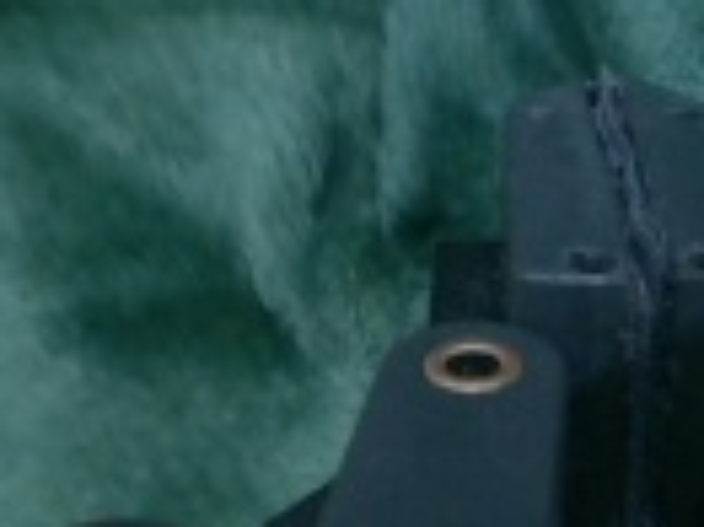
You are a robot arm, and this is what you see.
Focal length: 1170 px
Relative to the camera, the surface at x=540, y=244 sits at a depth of 81 millimetres.
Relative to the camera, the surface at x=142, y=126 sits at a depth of 133 millimetres.
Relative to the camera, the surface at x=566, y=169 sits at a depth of 89 millimetres.
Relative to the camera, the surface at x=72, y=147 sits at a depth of 131 millimetres.
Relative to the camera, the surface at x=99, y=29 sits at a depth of 134 millimetres.
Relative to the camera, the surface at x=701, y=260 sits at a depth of 78 millimetres.
